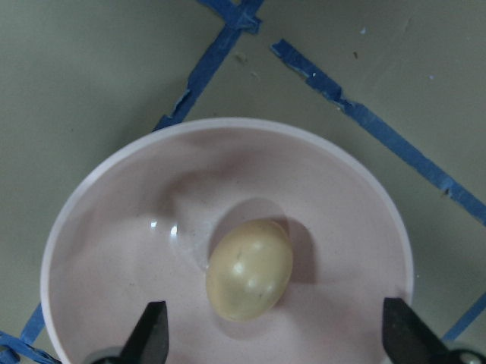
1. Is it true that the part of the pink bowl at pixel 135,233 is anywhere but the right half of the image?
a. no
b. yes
b
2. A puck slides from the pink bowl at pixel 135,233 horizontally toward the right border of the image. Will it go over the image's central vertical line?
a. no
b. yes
b
